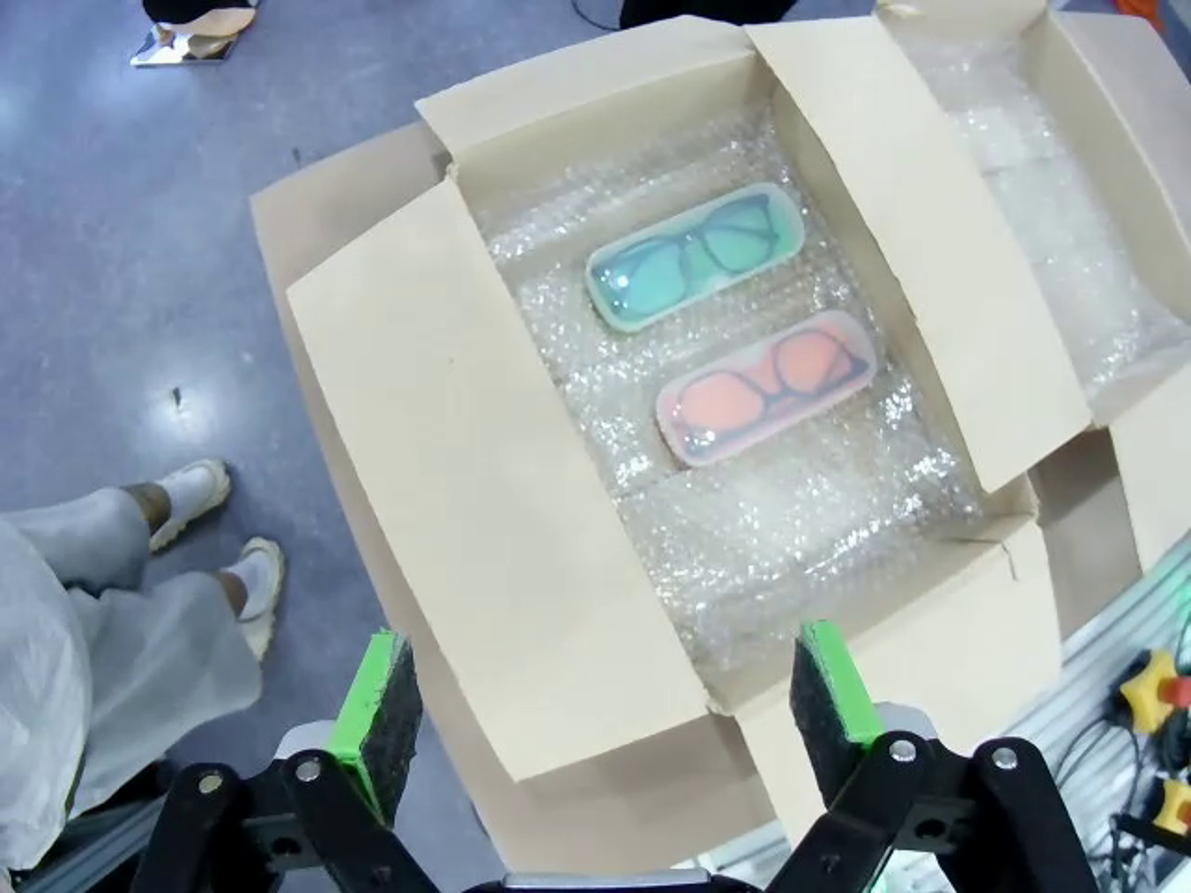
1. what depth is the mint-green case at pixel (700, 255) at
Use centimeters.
45.7 cm
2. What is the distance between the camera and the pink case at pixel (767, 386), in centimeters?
47.0 cm
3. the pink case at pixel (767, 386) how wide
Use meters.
0.064 m
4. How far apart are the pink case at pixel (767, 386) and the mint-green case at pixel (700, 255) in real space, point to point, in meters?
0.104 m
